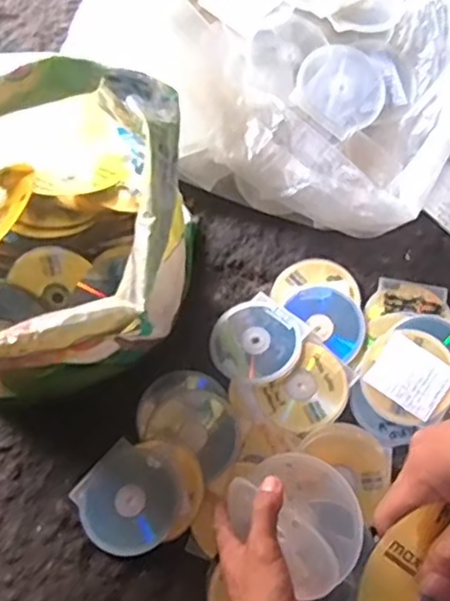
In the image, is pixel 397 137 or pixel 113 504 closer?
pixel 113 504

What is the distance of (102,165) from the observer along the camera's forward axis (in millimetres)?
834

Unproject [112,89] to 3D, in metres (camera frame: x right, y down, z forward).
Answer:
(-0.104, -0.198, 0.627)

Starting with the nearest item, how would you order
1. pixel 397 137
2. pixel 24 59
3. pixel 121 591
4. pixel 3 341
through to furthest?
pixel 3 341
pixel 24 59
pixel 121 591
pixel 397 137

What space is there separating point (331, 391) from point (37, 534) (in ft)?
1.272

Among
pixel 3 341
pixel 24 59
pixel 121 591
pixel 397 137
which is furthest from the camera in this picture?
pixel 397 137

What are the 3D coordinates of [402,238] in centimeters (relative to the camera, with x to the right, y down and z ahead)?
(25.2, -8.7, 92.2)

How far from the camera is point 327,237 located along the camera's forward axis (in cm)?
92.1

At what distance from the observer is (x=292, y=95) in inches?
34.75

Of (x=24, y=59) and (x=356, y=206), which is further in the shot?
(x=356, y=206)

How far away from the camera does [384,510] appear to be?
0.374 m

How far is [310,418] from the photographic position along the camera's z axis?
2.682 feet

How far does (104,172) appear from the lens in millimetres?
832

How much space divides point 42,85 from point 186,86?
28.0cm

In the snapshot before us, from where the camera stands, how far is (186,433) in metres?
0.818

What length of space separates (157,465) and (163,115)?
410 millimetres

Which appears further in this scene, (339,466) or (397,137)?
(397,137)

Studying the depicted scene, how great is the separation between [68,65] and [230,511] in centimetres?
42.7

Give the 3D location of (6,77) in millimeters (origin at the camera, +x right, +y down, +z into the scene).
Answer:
(-191, -196, 595)

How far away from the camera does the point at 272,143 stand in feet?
2.834

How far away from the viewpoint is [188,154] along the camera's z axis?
91.7 cm

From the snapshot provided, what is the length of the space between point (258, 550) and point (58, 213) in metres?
0.474

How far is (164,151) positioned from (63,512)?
45.8 centimetres
